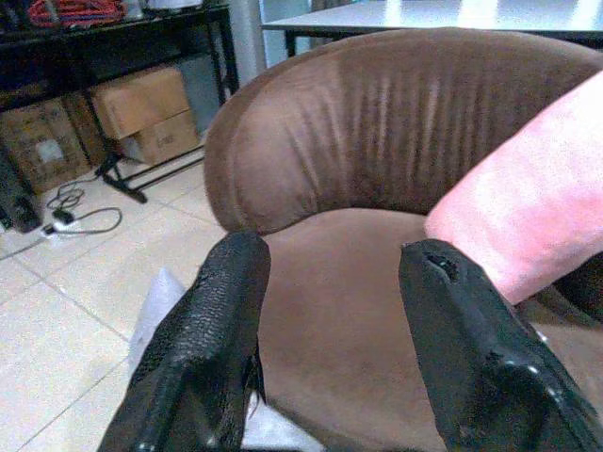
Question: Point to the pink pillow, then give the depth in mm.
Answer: (528,212), 536 millimetres

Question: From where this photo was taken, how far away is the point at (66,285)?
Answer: The point at (66,285) sits about 1319 millimetres away.

